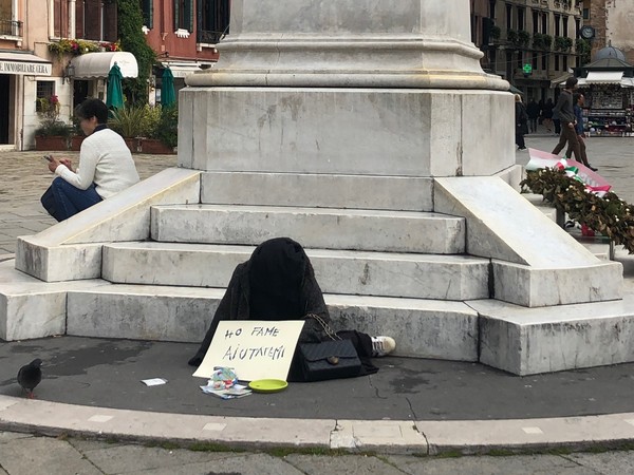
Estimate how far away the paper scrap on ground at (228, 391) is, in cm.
483.6
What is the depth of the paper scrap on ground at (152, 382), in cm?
503.5
